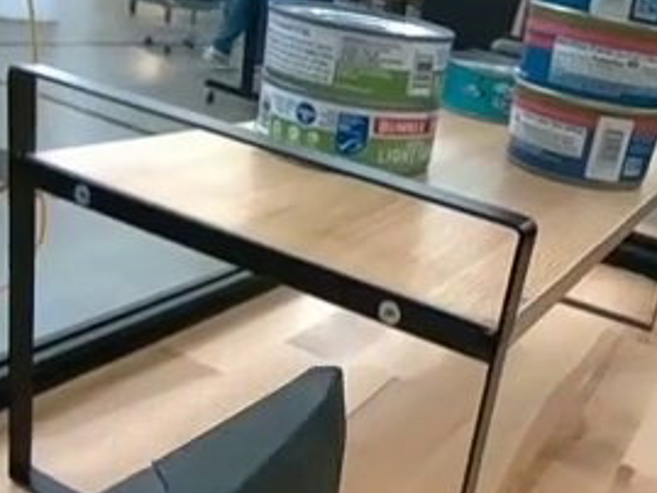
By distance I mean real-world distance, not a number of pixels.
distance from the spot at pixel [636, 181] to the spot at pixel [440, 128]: 135 millimeters
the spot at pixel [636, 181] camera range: 400 millimeters
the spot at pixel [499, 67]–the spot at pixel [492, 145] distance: 108 millimeters
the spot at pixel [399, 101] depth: 345 millimeters
